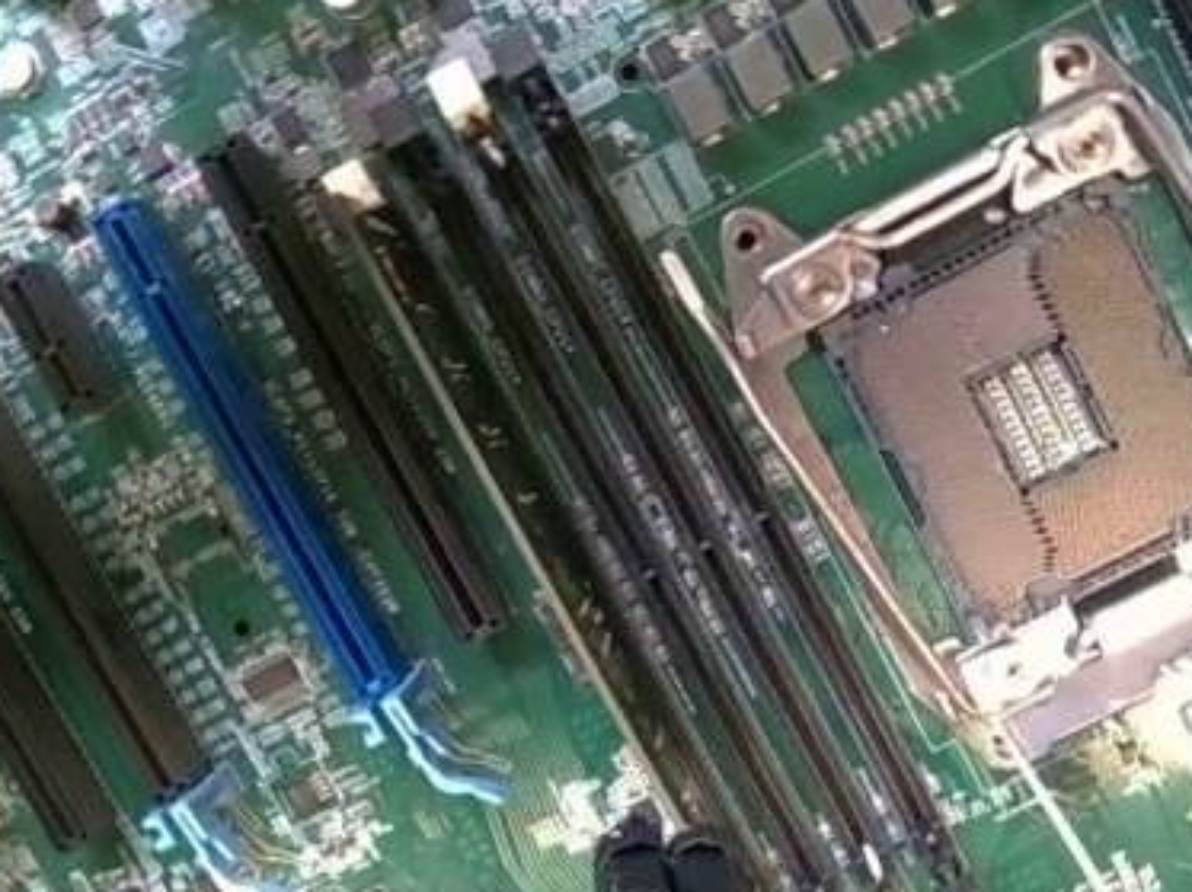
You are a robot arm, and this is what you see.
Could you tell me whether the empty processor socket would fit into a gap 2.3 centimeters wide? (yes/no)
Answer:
No.
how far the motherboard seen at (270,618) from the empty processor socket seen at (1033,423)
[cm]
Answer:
~13.2 centimeters.
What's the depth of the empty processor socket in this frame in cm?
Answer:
~20.2 centimeters.
